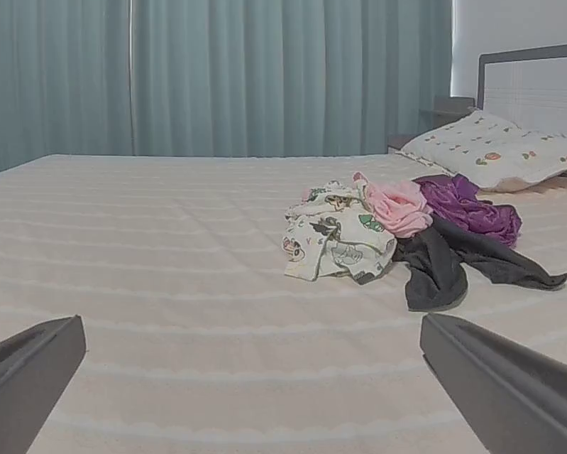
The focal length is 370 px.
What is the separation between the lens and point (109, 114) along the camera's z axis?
5.634 ft

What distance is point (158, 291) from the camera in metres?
0.511

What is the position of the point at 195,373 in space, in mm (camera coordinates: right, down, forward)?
(-87, 153, 372)

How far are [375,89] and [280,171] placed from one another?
89.6 cm

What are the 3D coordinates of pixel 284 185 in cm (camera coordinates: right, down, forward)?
(0.5, -12.3, 109.6)

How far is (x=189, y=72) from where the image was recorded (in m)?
1.682

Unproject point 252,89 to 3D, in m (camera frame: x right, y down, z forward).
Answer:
(-0.148, -0.677, 1.739)

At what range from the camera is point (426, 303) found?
484 millimetres

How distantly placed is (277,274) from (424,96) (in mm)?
1676

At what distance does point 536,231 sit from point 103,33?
1.953 m

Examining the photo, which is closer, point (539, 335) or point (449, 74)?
point (539, 335)

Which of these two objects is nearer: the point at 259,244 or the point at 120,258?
the point at 120,258

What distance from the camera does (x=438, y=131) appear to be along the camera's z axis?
1.475 metres

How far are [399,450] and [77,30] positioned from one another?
208.0 centimetres

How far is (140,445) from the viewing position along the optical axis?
0.916ft

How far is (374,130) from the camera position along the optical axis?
6.183ft

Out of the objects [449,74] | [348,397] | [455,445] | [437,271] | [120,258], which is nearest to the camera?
[455,445]

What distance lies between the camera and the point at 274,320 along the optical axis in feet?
1.526

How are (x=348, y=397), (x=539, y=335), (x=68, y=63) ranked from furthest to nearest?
1. (x=68, y=63)
2. (x=539, y=335)
3. (x=348, y=397)

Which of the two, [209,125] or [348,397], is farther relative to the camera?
[209,125]

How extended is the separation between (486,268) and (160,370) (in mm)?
495

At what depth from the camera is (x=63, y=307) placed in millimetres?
444

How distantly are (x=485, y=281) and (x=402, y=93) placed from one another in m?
1.555
